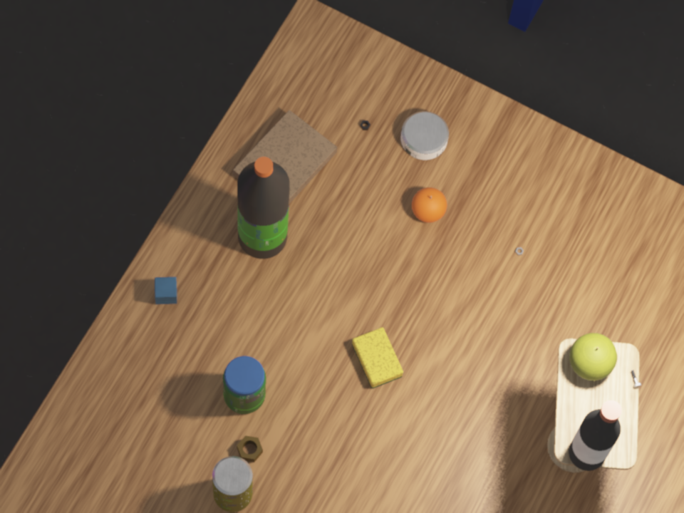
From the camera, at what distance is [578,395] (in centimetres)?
325.2

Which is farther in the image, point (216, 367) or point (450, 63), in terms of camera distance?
point (450, 63)

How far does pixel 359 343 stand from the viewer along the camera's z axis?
3.511 m

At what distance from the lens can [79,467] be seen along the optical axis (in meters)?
3.438

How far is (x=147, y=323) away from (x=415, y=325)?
0.470 m

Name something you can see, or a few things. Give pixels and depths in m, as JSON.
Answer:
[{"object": "can", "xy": [425, 135], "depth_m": 3.653}, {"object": "nut", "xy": [249, 441], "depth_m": 3.453}]

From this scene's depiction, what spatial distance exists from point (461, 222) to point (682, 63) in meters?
1.400

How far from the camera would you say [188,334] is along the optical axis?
353.3 cm

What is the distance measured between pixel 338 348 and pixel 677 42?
168.7 centimetres

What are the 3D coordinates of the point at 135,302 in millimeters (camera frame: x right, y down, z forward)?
(-361, 80, 3551)

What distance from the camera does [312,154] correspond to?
143.31 inches

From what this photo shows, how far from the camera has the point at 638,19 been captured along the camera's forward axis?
4.872m

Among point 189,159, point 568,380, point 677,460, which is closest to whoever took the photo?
point 568,380

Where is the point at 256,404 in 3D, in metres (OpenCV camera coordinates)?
(-0.146, 0.251, 3.448)

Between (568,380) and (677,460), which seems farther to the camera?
(677,460)

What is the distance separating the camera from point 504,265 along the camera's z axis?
11.830 feet

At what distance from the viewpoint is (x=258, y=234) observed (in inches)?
137.21

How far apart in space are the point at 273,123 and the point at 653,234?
715 millimetres
